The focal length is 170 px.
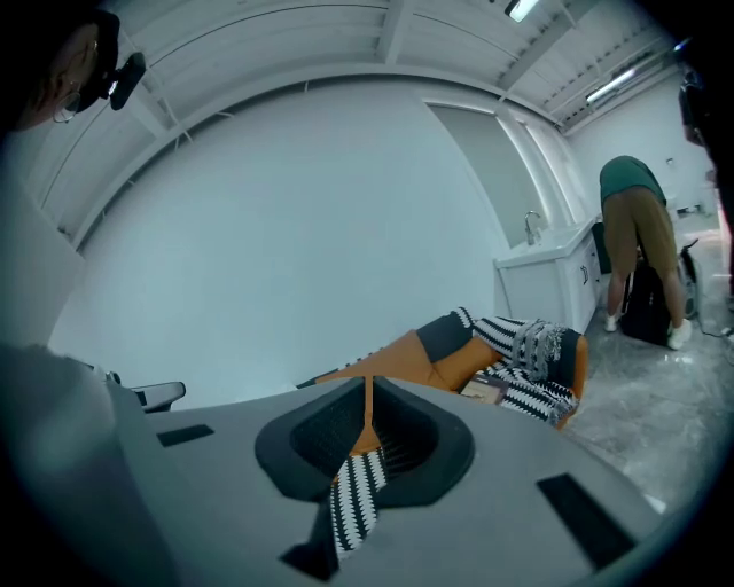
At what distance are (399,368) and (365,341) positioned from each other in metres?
0.256

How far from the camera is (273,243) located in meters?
0.817

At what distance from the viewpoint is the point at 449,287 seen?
0.954 m

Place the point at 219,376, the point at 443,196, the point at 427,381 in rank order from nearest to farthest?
the point at 427,381 → the point at 219,376 → the point at 443,196

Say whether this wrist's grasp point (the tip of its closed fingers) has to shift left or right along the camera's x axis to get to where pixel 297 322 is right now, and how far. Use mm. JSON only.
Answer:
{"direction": "left", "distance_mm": 359}

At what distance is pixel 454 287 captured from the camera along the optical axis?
95.9 cm

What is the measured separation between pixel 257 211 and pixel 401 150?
97.1 centimetres

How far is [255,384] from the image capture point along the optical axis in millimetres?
775

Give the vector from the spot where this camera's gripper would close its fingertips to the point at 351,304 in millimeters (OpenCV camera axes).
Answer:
(-89, 5, 763)

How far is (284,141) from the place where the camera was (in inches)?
32.73

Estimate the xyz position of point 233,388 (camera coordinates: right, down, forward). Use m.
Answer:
(-0.770, 0.535, 0.750)

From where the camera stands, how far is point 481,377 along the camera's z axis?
0.603 metres

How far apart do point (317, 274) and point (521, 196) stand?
1.908m

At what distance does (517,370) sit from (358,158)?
1372 mm

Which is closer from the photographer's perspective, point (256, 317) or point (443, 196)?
point (256, 317)

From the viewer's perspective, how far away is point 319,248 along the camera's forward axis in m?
0.853

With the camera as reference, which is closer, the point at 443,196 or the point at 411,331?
the point at 411,331

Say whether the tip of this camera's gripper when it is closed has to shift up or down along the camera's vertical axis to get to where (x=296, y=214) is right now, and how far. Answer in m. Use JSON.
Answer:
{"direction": "up", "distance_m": 0.470}

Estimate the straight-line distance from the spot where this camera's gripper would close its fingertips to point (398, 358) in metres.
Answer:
0.655

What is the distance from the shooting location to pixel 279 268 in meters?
0.819

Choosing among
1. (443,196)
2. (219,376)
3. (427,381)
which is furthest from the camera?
(443,196)

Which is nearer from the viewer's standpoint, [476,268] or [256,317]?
[256,317]

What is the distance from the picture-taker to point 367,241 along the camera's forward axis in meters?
0.892

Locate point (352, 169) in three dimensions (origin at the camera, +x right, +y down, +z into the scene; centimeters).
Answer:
(-10.5, -72.9, 89.1)

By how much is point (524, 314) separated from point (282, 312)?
4.812ft

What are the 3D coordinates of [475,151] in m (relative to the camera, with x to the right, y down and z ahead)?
(0.920, -1.240, 1.133)

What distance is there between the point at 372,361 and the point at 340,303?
324 mm
